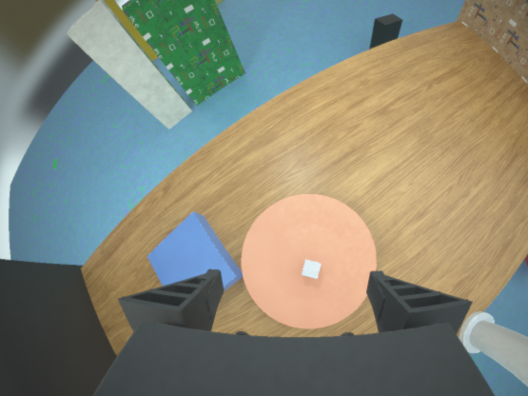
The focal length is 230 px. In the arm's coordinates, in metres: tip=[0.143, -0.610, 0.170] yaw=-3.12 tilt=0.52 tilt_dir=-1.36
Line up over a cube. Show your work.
Cube: pixel (311, 268)
Going straight down, the gripper lands at: (312, 266)
Gap right in the picture ≈ -0.002 m
Gap up in the picture ≈ -0.004 m
Picture right, in the arm's axes = (cos(yaw), sin(yaw)) = (cos(-3.12), sin(-3.12)) = (-1.000, -0.022)
Picture up, in the arm's axes = (-sin(yaw), cos(yaw)) = (0.022, -1.000)
Move = gap right × picture right + gap up × picture up = -0.002 × (-1.000, -0.022) + (-0.004) × (0.022, -1.000) = (0.002, 0.004) m
Goal = tip + move = (0.143, -0.610) + (0.002, 0.004) = (0.145, -0.606) m
Distance to move = √(0.002² + 0.004²) = 0.004 m
Lined up before the move (within 0.02 m)? 0.004 < 0.02, so yes
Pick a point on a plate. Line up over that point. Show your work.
Plate: pixel (299, 241)
Going straight down, the gripper lands at: (312, 266)
Gap right in the picture ≈ -0.026 m
Gap up in the picture ≈ 0.045 m
Picture right, in the arm's axes = (cos(yaw), sin(yaw)) = (cos(-3.12), sin(-3.12)) = (-1.000, -0.022)
Picture up, in the arm's axes = (-sin(yaw), cos(yaw)) = (0.022, -1.000)
Move = gap right × picture right + gap up × picture up = -0.026 × (-1.000, -0.022) + 0.045 × (0.022, -1.000) = (0.027, -0.044) m
Goal = tip + move = (0.143, -0.610) + (0.027, -0.044) = (0.170, -0.654) m
Distance to move = √(0.027² + (-0.044)²) = 0.052 m
Lined up before the move (within 0.02 m)? 0.052 ≥ 0.02, so no
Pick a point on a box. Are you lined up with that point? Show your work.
Box: pixel (192, 253)
Going straight down, the gripper lands at: (312, 266)
Gap right in the picture ≈ -0.217 m
Gap up in the picture ≈ 0.016 m
Picture right, in the arm's axes = (cos(yaw), sin(yaw)) = (cos(-3.12), sin(-3.12)) = (-1.000, -0.022)
Picture up, in the arm's axes = (-sin(yaw), cos(yaw)) = (0.022, -1.000)
Move = gap right × picture right + gap up × picture up = -0.217 × (-1.000, -0.022) + 0.016 × (0.022, -1.000) = (0.217, -0.011) m
Goal = tip + move = (0.143, -0.610) + (0.217, -0.011) = (0.360, -0.621) m
Distance to move = √(0.217² + (-0.011)²) = 0.217 m
Lined up (within 0.02 m)? 0.217 ≥ 0.02, so no
